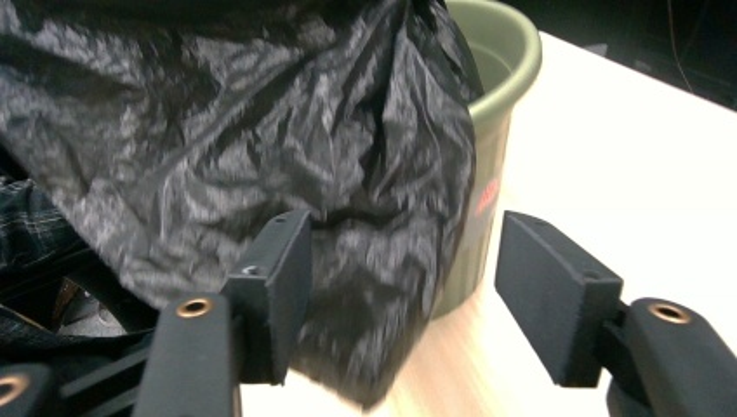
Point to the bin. column 499, row 52
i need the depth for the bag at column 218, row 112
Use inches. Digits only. 7.5
